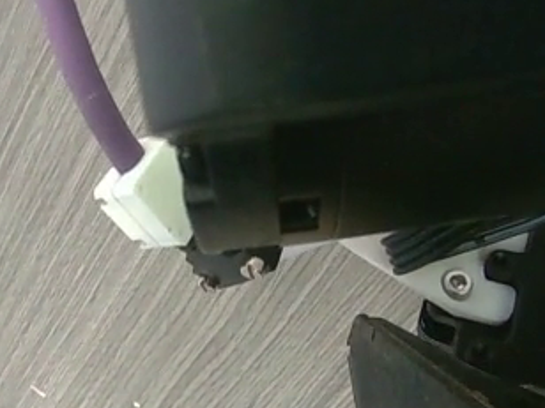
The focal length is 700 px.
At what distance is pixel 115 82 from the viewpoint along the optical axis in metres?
0.298

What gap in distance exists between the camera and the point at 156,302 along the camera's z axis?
0.305 metres

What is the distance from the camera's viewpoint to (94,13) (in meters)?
0.299

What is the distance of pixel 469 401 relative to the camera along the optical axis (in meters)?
0.097

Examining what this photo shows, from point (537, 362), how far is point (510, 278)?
1.7 centimetres

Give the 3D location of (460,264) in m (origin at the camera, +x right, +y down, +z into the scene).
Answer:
(0.036, 0.012, 0.143)

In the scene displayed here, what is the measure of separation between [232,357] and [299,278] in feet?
0.161

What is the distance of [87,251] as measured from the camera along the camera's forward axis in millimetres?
320

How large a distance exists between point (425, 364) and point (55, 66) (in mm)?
252

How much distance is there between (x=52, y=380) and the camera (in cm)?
34.4

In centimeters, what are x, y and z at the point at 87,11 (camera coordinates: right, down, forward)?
(-8.1, -8.4, 30.1)

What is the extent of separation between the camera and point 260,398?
28.6cm

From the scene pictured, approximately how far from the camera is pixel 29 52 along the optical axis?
319 mm

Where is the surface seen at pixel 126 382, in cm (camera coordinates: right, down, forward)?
(-6.9, 8.5, 32.0)

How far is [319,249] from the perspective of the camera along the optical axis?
0.868 ft

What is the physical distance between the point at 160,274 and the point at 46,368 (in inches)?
3.79

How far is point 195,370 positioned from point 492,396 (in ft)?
0.705
